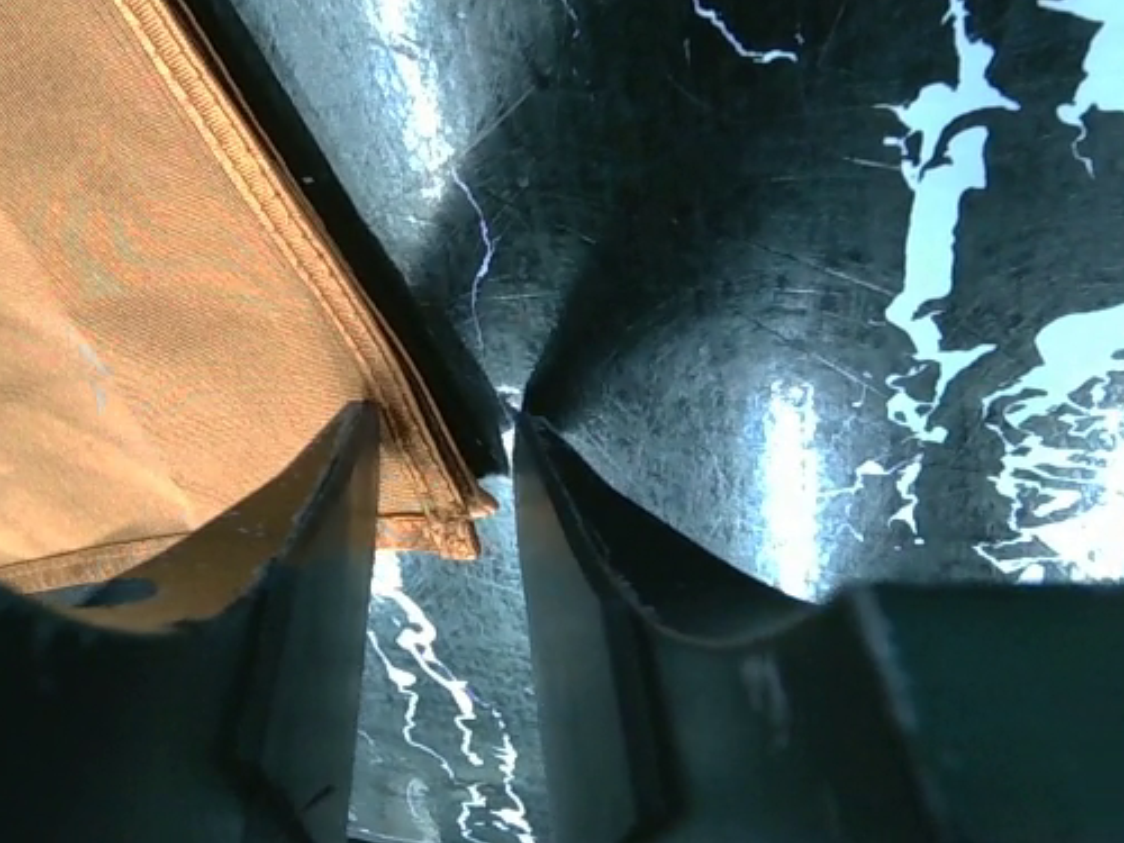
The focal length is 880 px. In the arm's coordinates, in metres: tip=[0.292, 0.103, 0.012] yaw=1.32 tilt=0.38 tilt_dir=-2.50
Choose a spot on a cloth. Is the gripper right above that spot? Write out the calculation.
Cloth: pixel (41, 313)
Spot straight below the gripper: (437, 432)
Offset right in the image: about -0.079 m
Offset up in the image: about 0.007 m
Image right, in the arm's axes = (cos(yaw), sin(yaw)) = (cos(1.32), sin(1.32)) = (0.248, 0.969)
Image up, in the arm's axes = (-sin(yaw), cos(yaw)) = (-0.969, 0.248)
Move = offset right * image right + offset up * image up = -0.079 * (0.248, 0.969) + 0.007 * (-0.969, 0.248) = (-0.026, -0.075) m
Goal = tip + move = (0.292, 0.103) + (-0.026, -0.075) = (0.266, 0.028) m
Distance to move = sqrt((-0.026)^2 + (-0.075)^2) = 0.079 m
Lined up (within 0.02 m)? 0.079 >= 0.02, so no
